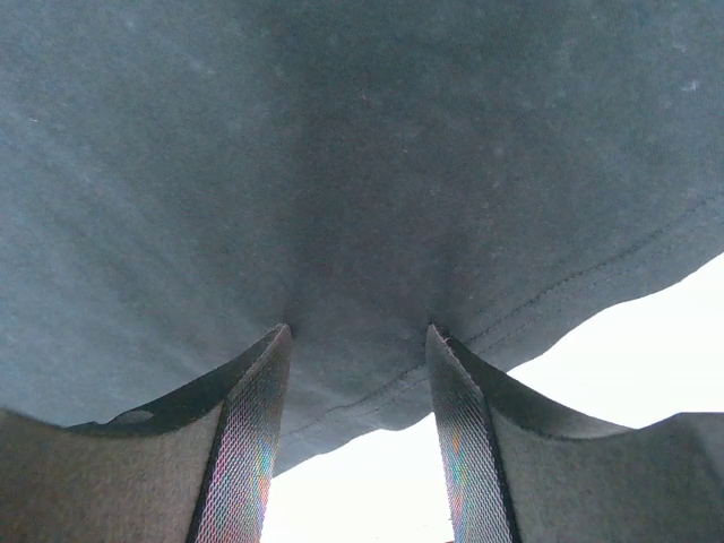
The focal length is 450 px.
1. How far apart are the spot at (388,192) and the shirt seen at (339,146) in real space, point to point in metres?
~0.018 m
